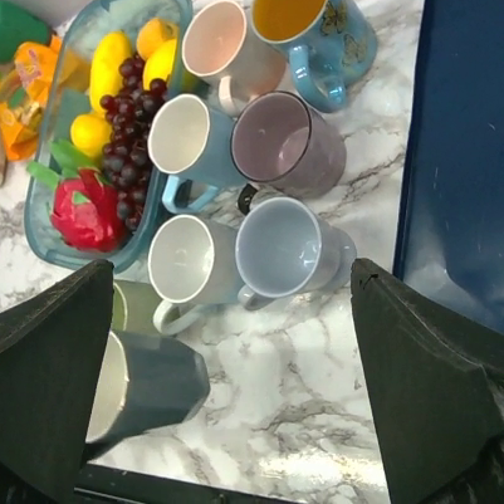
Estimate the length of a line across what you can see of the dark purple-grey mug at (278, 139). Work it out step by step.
Real size ≈ 11.7 cm
Edges: (235, 125), (345, 163)
Size in the image = √((345 − 235)² + (163 − 125)²) = 116 px
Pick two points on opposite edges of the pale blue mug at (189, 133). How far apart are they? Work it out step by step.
Real size ≈ 12.2 cm
Edges: (179, 96), (209, 203)
Size in the image = √((209 − 179)² + (203 − 96)²) = 111 px
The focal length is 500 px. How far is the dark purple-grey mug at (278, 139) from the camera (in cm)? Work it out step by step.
Depth = focal length × real size / size in the image = 500 × 11.7 / 116 = 50.4 cm
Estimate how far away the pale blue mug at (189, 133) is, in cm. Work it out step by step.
Depth = focal length × real size / size in the image = 500 × 12.2 / 111 = 55.0 cm
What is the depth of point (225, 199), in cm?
58.7
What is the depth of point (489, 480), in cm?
6.7
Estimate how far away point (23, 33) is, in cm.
82.0
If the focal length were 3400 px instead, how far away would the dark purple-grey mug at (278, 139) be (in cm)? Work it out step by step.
Depth = focal length × real size / size in the image = 3400 × 11.7 / 116 = 342.9 cm
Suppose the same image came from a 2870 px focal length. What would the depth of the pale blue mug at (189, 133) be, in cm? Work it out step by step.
Depth = focal length × real size / size in the image = 2870 × 12.2 / 111 = 315.4 cm
